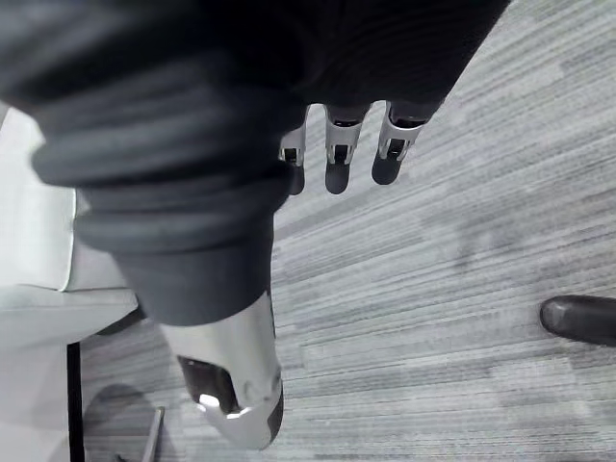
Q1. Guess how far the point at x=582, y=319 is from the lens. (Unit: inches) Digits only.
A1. 16.6

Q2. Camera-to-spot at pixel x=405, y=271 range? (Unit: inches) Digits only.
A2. 23.0

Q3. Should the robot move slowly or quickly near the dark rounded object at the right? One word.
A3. Slowly

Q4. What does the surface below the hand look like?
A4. It is a grey surface with a streaked, striped pattern.

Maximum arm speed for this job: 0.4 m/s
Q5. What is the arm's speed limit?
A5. 0.4 m/s

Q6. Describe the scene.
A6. A robotic hand with dark, ribbed covering and silver and black fingers reaches over a grey, streaked surface. White objects or furniture parts are at the left, and a dark rounded object pokes in from the right edge. A thin, light-coloured rod is partly visible near the bottom left.

